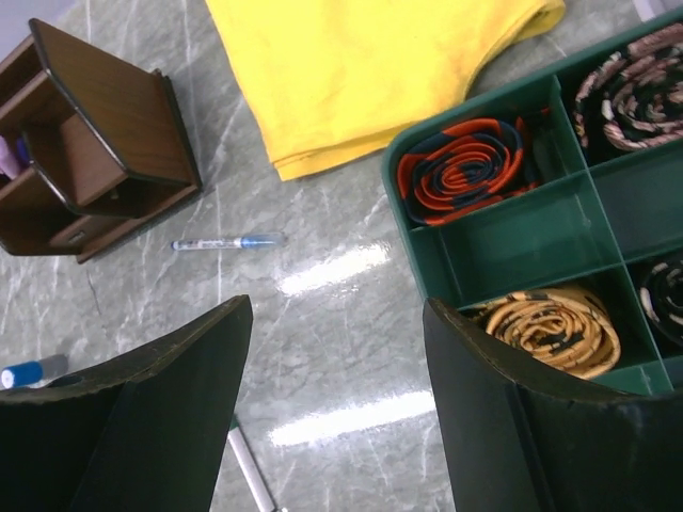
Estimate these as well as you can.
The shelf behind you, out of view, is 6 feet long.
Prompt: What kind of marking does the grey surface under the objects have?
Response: The grey surface has pale, marble-like veins running across it.

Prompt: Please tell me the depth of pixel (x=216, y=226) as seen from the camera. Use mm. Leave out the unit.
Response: 437

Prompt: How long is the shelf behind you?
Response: 6 feet

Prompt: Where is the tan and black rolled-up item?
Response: It is inside a compartment of the green box.

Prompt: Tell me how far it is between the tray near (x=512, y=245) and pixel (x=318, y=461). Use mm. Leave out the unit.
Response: 265

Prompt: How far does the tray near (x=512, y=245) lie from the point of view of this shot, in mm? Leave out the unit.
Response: 326

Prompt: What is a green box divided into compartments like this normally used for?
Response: It is normally used to store small items and keep them sorted.

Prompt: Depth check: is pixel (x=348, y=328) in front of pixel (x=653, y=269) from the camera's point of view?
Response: no

